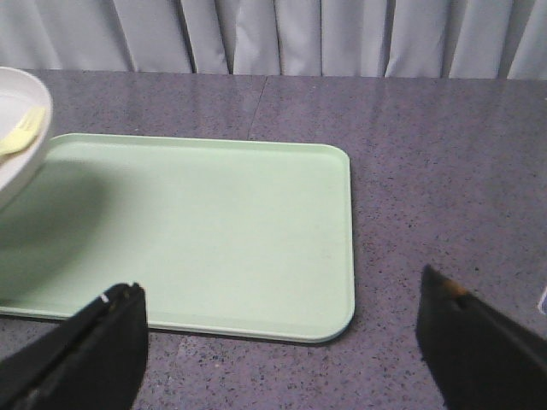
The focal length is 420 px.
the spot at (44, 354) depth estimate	3 inches.
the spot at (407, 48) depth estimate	26 inches.
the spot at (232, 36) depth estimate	28 inches.
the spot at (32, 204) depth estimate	18 inches.
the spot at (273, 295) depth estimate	14 inches.
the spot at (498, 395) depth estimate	3 inches.
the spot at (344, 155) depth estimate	19 inches.
